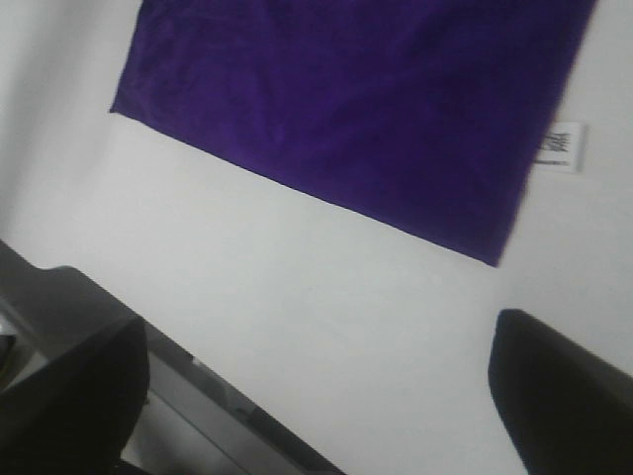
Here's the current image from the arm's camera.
* **jaw alignment to the tag:** 12.1 centimetres to the right / 1.9 centimetres up
* **the tag distance along gripper axis:** 13.4 centimetres
